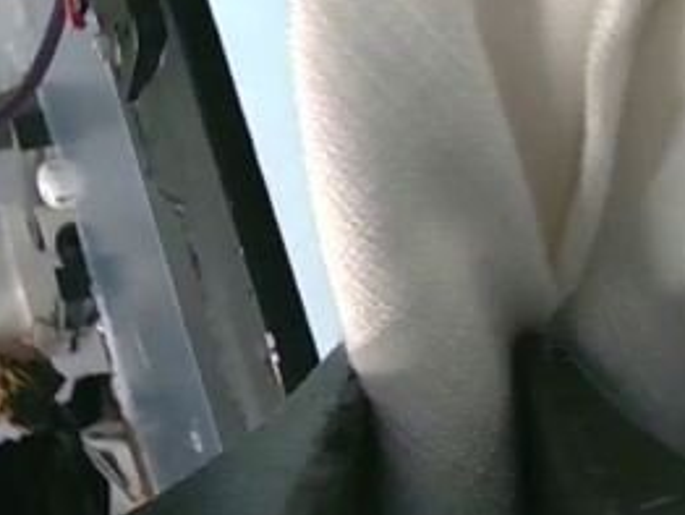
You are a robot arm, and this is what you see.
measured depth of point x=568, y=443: 3.9 inches.
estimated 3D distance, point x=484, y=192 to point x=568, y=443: 1.4 inches.
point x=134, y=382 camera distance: 27.0 inches.
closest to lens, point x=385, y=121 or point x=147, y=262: Point x=385, y=121.
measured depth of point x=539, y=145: 5.1 inches.
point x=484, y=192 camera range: 4.8 inches.
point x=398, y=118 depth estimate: 4.7 inches.
